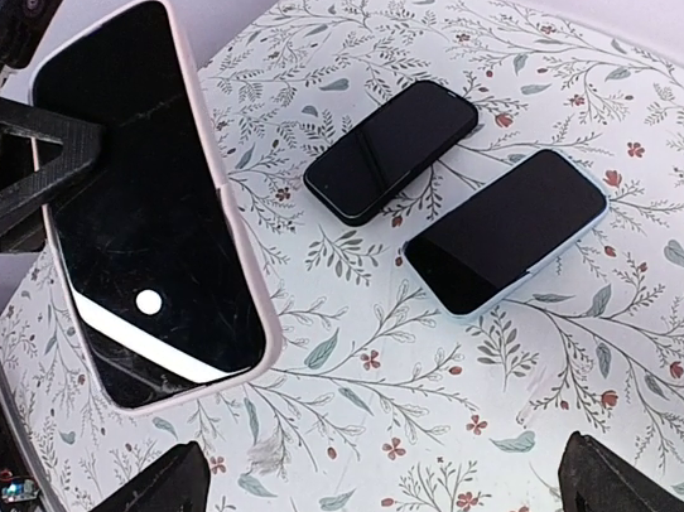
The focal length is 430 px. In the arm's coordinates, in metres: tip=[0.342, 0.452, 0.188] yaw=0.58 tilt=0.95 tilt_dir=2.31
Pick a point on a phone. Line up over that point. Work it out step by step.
Phone: at (356, 177)
Spot straight below the gripper: (447, 463)
Error right in the picture: about -0.052 m
Error up in the picture: about 0.215 m
Picture right, in the arm's axes = (cos(yaw), sin(yaw)) = (cos(0.58), sin(0.58)) = (0.836, 0.548)
Picture up, in the arm's axes = (-sin(yaw), cos(yaw)) = (-0.548, 0.836)
Move = error right * picture right + error up * picture up = -0.052 * (0.836, 0.548) + 0.215 * (-0.548, 0.836) = (-0.161, 0.151) m
New position = tip + move = (0.342, 0.452) + (-0.161, 0.151) = (0.181, 0.603) m
Length of the move = sqrt((-0.161)^2 + 0.151^2) = 0.221 m
Lined up before the move (within 0.02 m)? 0.221 >= 0.02, so no
